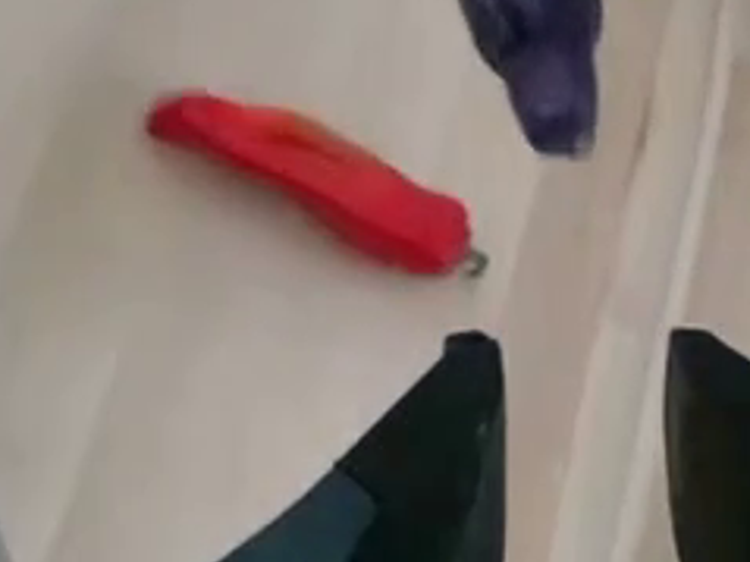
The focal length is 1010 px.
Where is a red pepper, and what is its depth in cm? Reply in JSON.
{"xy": [318, 183], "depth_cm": 36.4}
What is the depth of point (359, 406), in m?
0.387
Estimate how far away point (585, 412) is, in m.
0.439
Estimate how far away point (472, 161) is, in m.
0.433
